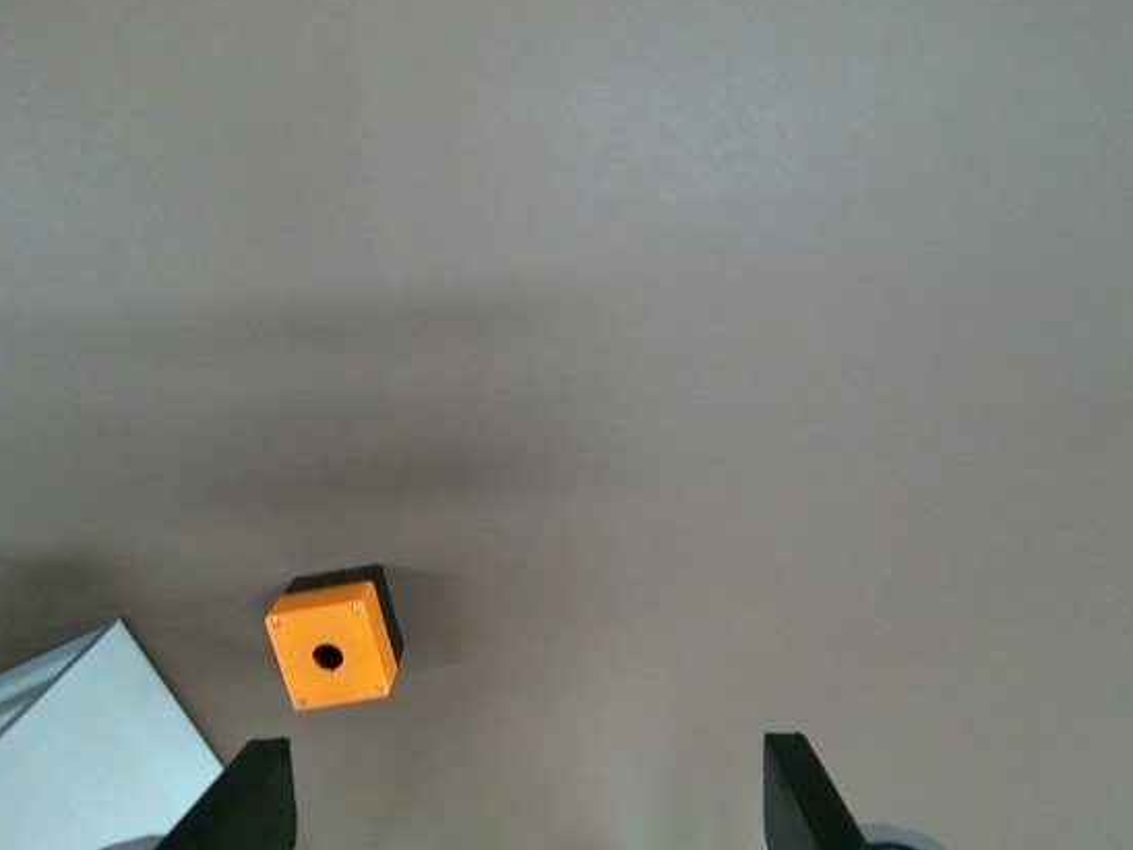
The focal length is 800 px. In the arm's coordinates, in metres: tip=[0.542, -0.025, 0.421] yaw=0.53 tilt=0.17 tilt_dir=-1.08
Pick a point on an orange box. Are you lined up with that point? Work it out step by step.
Orange box: pixel (335, 638)
Spot straight below the gripper: (563, 370)
Error right in the picture ≈ -0.162 m
Error up in the picture ≈ -0.177 m
Picture right, in the arm's axes = (cos(yaw), sin(yaw)) = (cos(0.53), sin(0.53)) = (0.863, 0.506)
Picture up, in the arm's axes = (-sin(yaw), cos(yaw)) = (-0.506, 0.863)
Move = error right × picture right + error up × picture up = -0.162 × (0.863, 0.506) + (-0.177) × (-0.506, 0.863) = (-0.050, -0.235) m
New position = tip + move = (0.542, -0.025) + (-0.050, -0.235) = (0.492, -0.260) m
Length of the move = √((-0.050)² + (-0.235)²) = 0.240 m
Lined up (within 0.02 m)? 0.240 ≥ 0.02, so no
